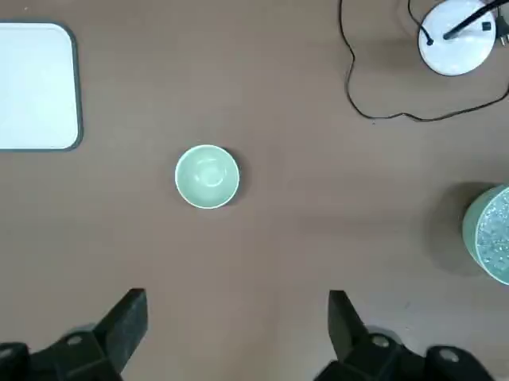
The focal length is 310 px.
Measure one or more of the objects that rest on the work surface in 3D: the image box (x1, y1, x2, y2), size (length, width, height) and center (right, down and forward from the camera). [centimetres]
1. small green bowl: [175, 144, 240, 209], [12.1, 12.0, 3.7], [-9.1, -2.8, 61.5] cm

